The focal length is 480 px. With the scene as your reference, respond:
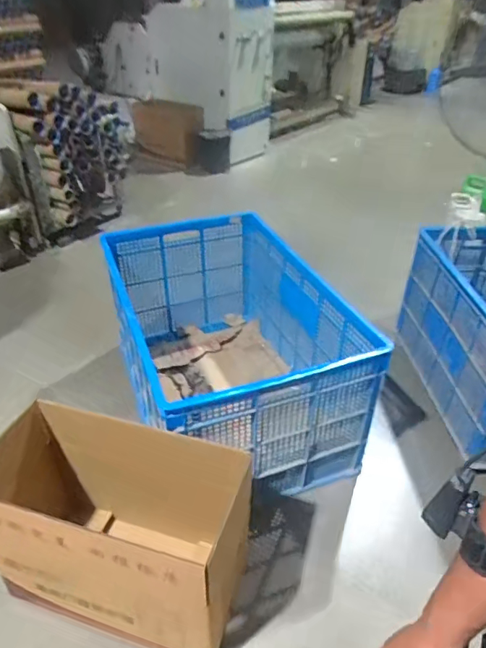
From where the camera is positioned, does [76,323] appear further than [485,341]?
Yes

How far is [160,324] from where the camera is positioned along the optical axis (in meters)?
2.148

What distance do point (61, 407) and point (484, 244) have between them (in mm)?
1855

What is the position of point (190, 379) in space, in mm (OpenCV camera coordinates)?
(-207, 219, 1891)

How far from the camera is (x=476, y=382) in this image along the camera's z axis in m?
1.618

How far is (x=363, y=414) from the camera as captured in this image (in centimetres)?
145.6

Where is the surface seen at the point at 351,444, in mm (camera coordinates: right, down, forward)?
(346, 386, 1532)

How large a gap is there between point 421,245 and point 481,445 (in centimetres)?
93.2

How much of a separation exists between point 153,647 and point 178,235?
4.589 ft

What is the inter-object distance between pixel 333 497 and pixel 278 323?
31.18 inches

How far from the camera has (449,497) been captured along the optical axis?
45.3 cm

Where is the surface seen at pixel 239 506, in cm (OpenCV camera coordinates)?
(-1.1, 52.0, 136.2)

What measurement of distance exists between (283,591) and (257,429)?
0.477 metres

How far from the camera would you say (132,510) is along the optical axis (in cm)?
139.0

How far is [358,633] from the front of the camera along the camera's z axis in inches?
52.49

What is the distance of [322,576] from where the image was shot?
142.6 cm

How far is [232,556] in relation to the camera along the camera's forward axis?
1.336 m

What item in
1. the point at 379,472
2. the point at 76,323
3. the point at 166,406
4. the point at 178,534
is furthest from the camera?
the point at 76,323

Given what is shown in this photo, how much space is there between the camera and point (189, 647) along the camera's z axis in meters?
1.164

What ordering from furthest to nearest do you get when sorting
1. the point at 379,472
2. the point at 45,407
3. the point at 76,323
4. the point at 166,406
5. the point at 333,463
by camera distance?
the point at 76,323 → the point at 379,472 → the point at 333,463 → the point at 45,407 → the point at 166,406

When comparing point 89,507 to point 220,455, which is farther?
point 89,507

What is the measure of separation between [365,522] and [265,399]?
25.54 inches

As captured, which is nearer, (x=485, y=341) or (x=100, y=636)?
(x=100, y=636)
